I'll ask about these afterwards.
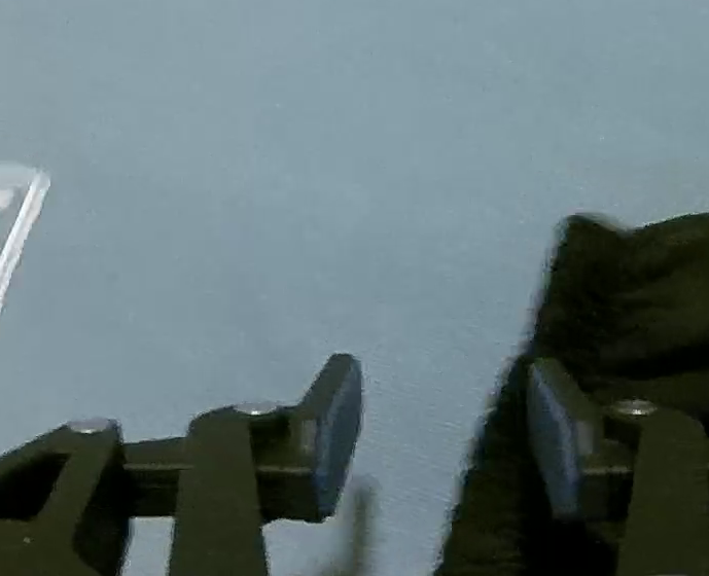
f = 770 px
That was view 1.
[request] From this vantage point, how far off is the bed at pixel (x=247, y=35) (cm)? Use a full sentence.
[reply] In this image, the depth of the bed at pixel (x=247, y=35) is roughly 31 cm.
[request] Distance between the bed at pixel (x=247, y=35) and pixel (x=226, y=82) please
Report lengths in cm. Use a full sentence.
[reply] Taking depth into account, the bed at pixel (x=247, y=35) and pixel (x=226, y=82) are 3 cm apart.
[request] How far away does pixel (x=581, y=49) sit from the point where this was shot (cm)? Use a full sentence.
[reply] Seen from the camera, pixel (x=581, y=49) lies at a depth of 28 cm.
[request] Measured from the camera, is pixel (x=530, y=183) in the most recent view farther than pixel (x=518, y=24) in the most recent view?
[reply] nope
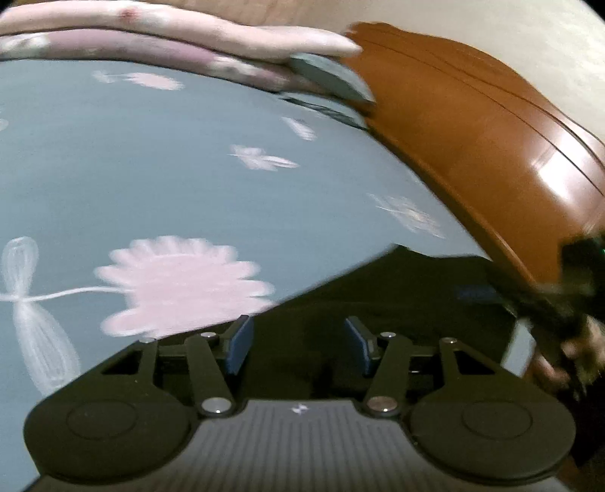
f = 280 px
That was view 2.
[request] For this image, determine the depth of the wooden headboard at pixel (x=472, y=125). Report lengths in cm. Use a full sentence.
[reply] The camera is separated from the wooden headboard at pixel (x=472, y=125) by 81 cm.
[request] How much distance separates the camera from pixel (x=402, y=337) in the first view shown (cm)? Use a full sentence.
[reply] By my estimate, pixel (x=402, y=337) in the first view shown is 23 cm from the camera.
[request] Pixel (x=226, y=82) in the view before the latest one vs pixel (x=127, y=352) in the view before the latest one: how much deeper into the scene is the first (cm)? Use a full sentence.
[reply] Along the optical axis, pixel (x=226, y=82) in the view before the latest one is offset behind pixel (x=127, y=352) in the view before the latest one by 6 cm.
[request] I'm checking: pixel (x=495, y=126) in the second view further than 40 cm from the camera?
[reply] yep
